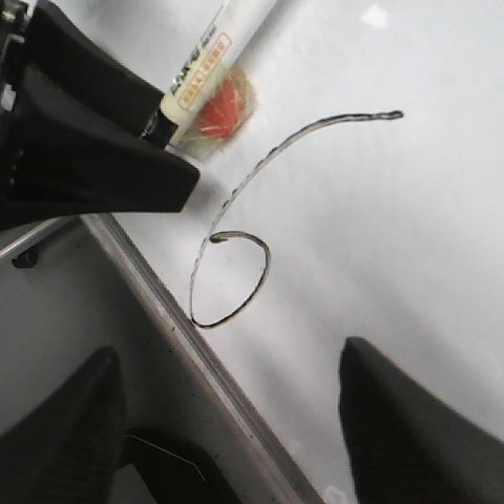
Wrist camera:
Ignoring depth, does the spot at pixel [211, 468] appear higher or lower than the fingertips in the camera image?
lower
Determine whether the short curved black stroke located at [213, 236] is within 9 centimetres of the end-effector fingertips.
nope
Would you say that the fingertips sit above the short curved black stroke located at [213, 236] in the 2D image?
nope
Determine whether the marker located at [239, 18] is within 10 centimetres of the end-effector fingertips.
nope
